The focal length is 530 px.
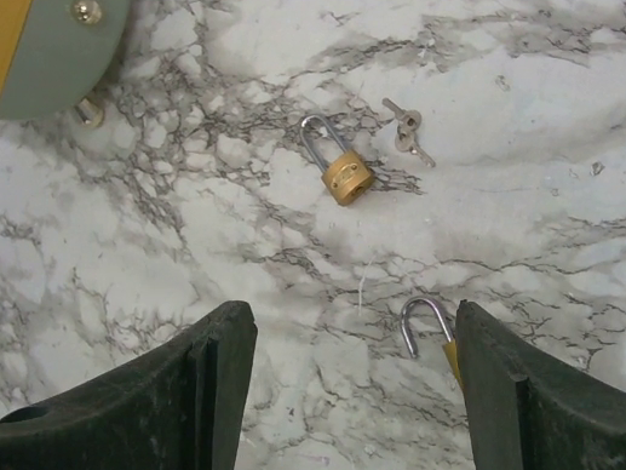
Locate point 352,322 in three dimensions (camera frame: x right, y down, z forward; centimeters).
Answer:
(2.7, 5.7, 34.0)

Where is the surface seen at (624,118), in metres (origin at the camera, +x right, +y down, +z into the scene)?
(0.171, -0.065, 0.272)

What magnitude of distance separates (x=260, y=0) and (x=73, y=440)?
1.414 feet

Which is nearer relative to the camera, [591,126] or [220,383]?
[220,383]

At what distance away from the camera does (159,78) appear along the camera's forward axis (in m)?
0.488

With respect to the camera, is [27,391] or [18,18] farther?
[27,391]

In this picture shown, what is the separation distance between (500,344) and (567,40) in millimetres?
263

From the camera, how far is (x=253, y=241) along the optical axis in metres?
0.397

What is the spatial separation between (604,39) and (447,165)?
11.4 centimetres

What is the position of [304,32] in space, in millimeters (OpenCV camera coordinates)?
(-5, -155, 407)

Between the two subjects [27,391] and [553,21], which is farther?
[27,391]

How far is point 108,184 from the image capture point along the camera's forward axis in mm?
500

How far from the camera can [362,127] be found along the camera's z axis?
1.191 ft

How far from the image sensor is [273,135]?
0.405m

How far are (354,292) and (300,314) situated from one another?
0.143ft

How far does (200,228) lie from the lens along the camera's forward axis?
0.428 meters

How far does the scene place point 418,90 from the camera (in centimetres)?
34.5

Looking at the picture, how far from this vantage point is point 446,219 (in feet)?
1.044

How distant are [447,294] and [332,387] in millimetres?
97

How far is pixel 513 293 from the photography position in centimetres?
28.8

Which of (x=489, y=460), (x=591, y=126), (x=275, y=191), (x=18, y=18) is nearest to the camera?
(x=489, y=460)

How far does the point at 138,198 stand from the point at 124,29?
0.580 feet

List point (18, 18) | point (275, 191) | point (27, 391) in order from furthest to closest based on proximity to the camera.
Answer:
point (27, 391), point (18, 18), point (275, 191)
